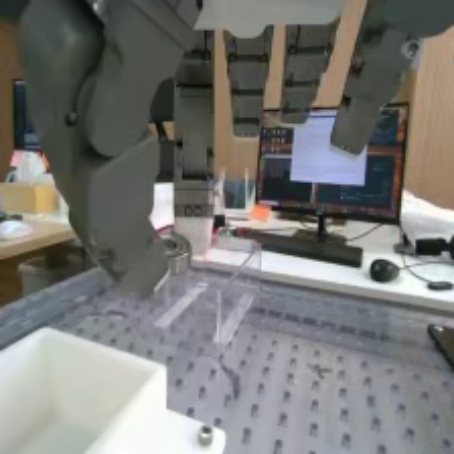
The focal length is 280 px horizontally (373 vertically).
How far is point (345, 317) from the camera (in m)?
0.393
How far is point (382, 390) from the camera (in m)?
0.263
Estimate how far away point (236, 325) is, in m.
0.343
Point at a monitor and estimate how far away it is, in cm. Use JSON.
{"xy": [300, 171], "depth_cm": 110.5}
